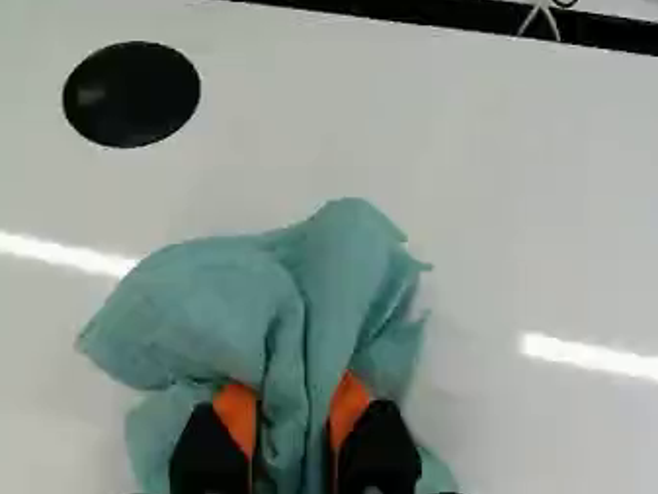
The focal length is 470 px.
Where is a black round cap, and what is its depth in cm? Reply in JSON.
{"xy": [133, 92], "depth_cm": 29.7}
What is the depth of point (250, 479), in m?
0.128
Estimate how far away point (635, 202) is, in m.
0.273
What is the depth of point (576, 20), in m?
0.328
